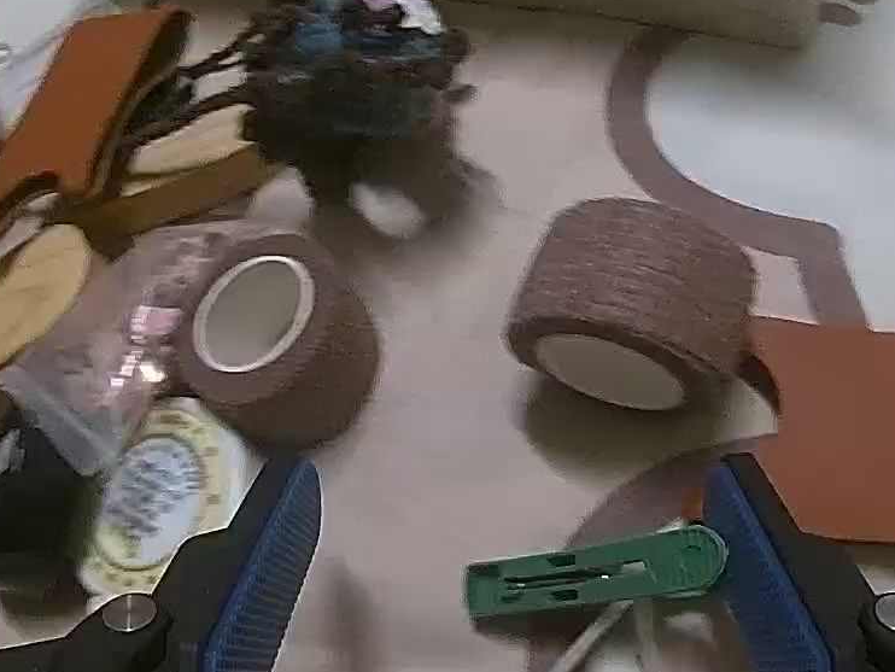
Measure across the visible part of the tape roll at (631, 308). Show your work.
True span ~ 4.0 cm
Edges: (532, 260), (742, 350)
Span in the image = sqrt((742 - 532)**2 + (350 - 260)**2) = 228 px
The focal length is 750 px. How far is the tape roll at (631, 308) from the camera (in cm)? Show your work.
Depth = focal length * true span / span in the image = 750 * 4.0 / 228 = 13.2 cm
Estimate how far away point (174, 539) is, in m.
0.136
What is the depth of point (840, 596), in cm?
7.6
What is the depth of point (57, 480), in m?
0.133
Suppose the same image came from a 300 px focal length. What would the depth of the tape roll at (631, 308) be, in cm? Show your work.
Depth = focal length * true span / span in the image = 300 * 4.0 / 228 = 5.3 cm
